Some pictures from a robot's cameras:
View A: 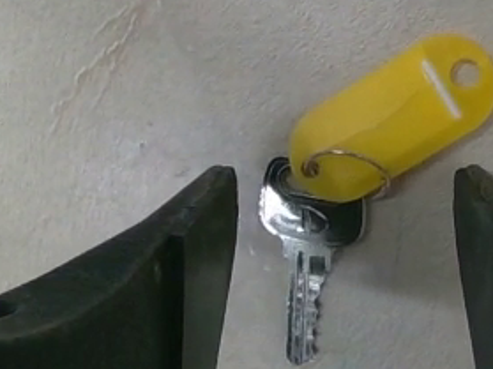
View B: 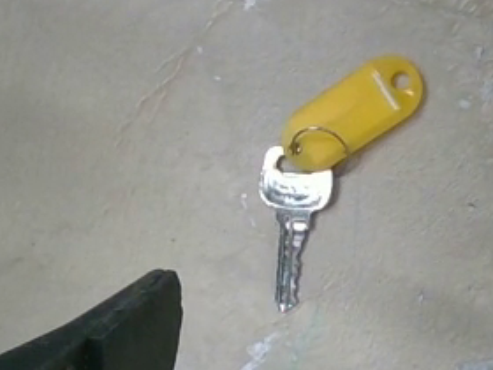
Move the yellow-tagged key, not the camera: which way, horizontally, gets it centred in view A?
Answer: left
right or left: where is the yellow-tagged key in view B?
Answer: right
